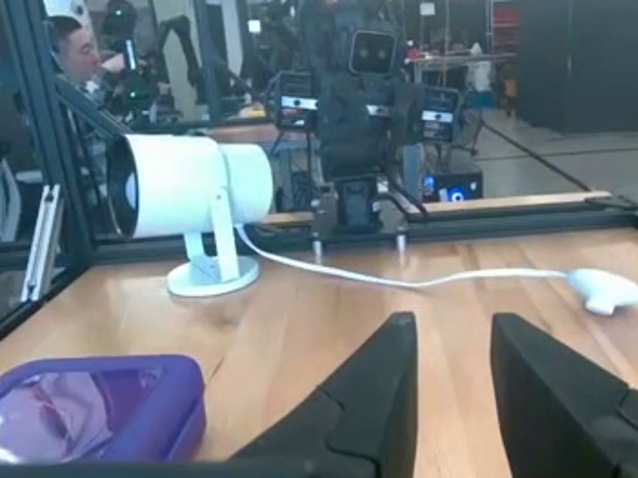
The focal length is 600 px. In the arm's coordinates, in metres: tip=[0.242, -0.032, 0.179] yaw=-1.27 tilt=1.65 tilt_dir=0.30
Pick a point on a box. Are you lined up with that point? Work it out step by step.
Box: pixel (44, 422)
Going straight down, the gripper lands: below the image
Offset right in the image ≈ -0.232 m
Offset up in the image ≈ 0.205 m
Image right, in the arm's axes = (cos(yaw), sin(yaw)) = (cos(-1.27), sin(-1.27)) = (0.296, -0.955)
Image up, in the arm's axes = (-sin(yaw), cos(yaw)) = (0.955, 0.296)
Move = offset right × image right + offset up × image up = -0.232 × (0.296, -0.955) + 0.205 × (0.955, 0.296) = (0.127, 0.282) m
Goal = tip + move = (0.242, -0.032) + (0.127, 0.282) = (0.369, 0.250) m
Length of the move = √(0.127² + 0.282²) = 0.309 m
Lined up (within 0.02 m)? 0.309 ≥ 0.02, so no
